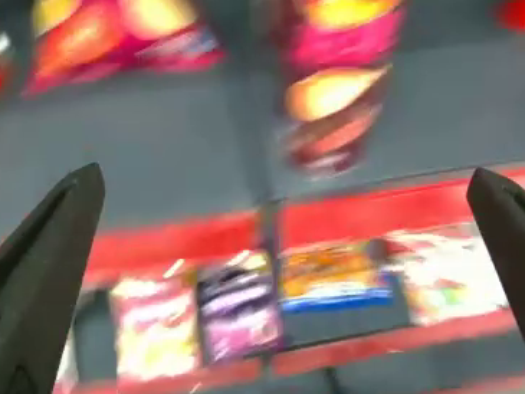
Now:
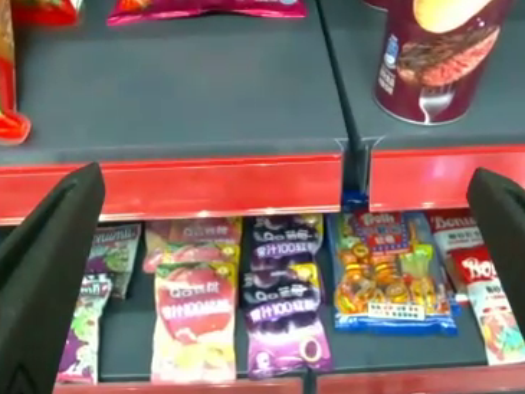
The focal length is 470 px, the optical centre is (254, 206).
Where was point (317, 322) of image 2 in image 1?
[269, 307]
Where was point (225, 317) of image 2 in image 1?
[184, 313]
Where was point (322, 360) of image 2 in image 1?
[278, 338]
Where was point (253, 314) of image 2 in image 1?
[210, 306]
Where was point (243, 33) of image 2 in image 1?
[163, 89]
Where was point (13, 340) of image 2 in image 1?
on the gripper
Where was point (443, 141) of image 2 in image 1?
[339, 196]
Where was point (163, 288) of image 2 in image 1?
[124, 294]
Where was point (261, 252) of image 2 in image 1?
hidden
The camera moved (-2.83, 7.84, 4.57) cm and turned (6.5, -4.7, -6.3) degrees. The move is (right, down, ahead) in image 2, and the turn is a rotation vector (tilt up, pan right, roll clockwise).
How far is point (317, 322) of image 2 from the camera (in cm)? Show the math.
Same point in image 1: (269, 307)
Lens distortion: small
Without the rotation = (269, 307) rotated by (-6.5, 4.7, 6.3) degrees = (294, 368)
Shift in y = 368 − 322 = 46 px
Pixels from centre = 368 − 206 = 162 px
Depth = (focal length × move down − pixels from centre × move ahead) ÷ shift = (470 × 7.84 − 162 × 4.57) ÷ 46 = (3684.8 − 740.34) ÷ 46 = 2944.46 ÷ 46 = 64.0 cm
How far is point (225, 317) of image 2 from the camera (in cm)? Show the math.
Same point in image 1: (184, 313)
Lens distortion: small
Without the rotation = (184, 313) rotated by (-6.5, 4.7, 6.3) degrees = (207, 363)
Shift in y = 363 − 317 = 46 px
Pixels from centre = 363 − 206 = 157 px
Depth = (focal length × move down − pixels from centre × move ahead) ÷ shift = (470 × 7.84 − 157 × 4.57) ÷ 46 = (3684.8 − 717.49) ÷ 46 = 2967.31 ÷ 46 = 64.5 cm
